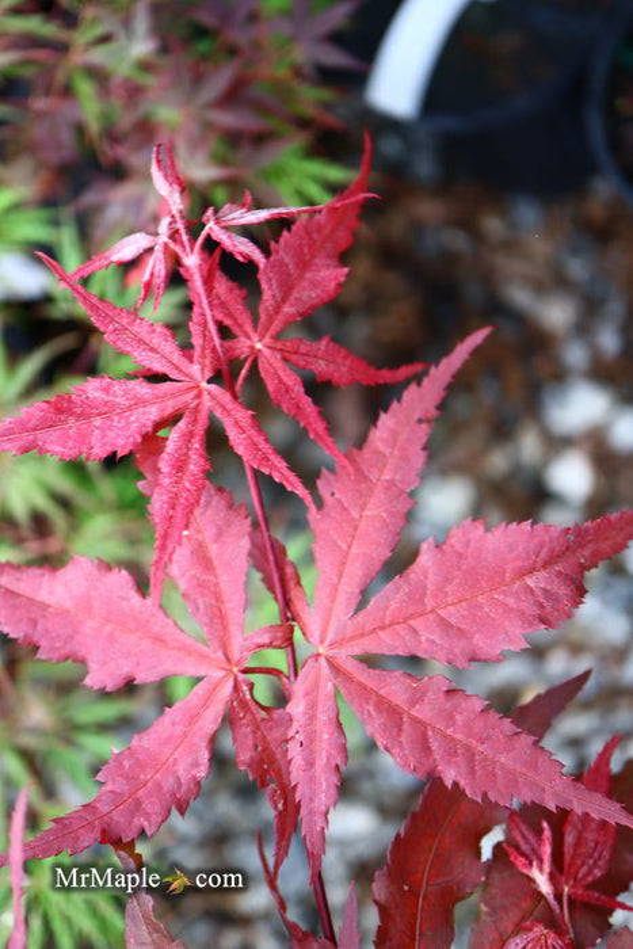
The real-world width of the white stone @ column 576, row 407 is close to twenty-seven millimetres.
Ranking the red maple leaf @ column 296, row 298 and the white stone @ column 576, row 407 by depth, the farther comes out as the white stone.
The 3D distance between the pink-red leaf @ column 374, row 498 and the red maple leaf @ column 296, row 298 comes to thirty-four millimetres.
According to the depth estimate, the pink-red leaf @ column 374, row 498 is two hundred ten millimetres from the camera.
